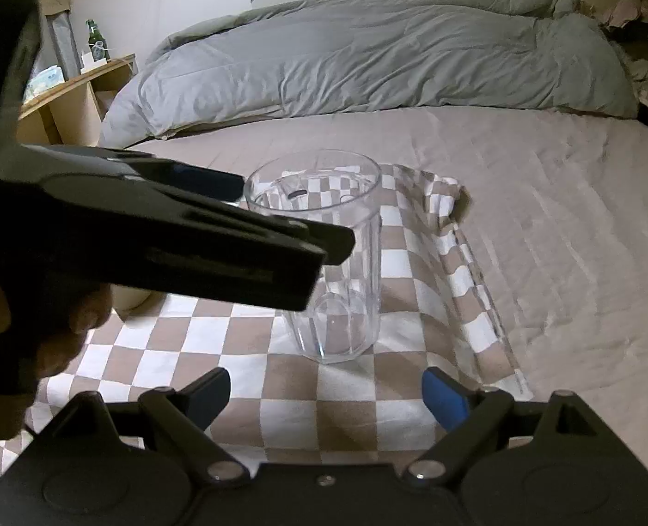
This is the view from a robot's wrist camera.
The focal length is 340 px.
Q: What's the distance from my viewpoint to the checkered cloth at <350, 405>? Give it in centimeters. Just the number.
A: 21.5
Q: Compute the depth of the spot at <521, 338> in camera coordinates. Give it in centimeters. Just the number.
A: 31.1
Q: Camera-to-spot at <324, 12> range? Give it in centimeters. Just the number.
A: 96.2
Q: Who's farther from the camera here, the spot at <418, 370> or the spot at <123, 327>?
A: spot at <123, 327>
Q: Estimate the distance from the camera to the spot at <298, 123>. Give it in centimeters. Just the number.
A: 90.4
